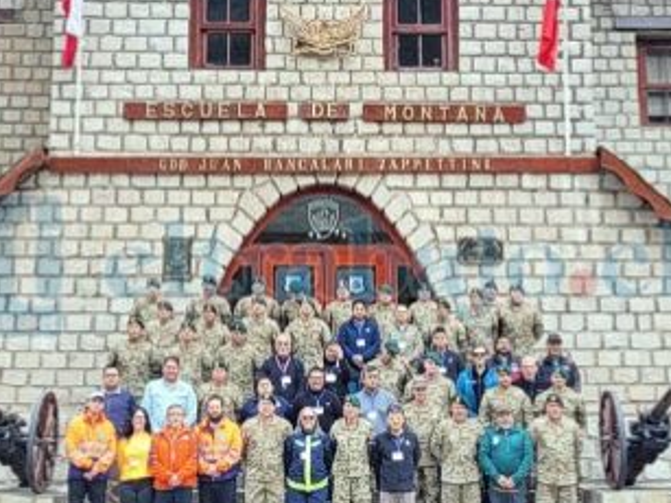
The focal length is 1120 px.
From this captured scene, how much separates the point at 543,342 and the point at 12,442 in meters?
6.04

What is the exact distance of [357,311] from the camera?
1215 cm

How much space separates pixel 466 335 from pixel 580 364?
1.98m

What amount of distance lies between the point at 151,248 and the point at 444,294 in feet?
12.0

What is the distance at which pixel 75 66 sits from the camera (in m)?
14.1

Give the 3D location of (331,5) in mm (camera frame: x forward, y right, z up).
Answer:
(14600, -58, 3214)

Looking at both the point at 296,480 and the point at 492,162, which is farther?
the point at 492,162

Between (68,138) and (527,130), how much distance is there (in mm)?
5836

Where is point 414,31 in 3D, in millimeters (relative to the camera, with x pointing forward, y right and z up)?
(14757, 1038, 2899)

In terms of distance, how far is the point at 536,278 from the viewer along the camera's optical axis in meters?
14.0

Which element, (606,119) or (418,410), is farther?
(606,119)

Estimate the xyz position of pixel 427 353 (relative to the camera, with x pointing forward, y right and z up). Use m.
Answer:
(12.18, 0.99, -1.10)

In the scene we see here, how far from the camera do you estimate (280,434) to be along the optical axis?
34.8ft

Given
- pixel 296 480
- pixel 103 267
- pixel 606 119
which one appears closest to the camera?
pixel 296 480

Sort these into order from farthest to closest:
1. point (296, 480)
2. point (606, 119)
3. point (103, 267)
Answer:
point (606, 119) → point (103, 267) → point (296, 480)

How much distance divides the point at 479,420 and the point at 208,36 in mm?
6536

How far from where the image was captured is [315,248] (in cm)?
1441

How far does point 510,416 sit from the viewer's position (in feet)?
35.6

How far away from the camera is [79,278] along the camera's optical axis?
13735 mm

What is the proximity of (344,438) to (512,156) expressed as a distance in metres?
5.25

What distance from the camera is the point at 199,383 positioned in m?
11.8

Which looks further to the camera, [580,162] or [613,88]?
[613,88]

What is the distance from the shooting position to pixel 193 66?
568 inches
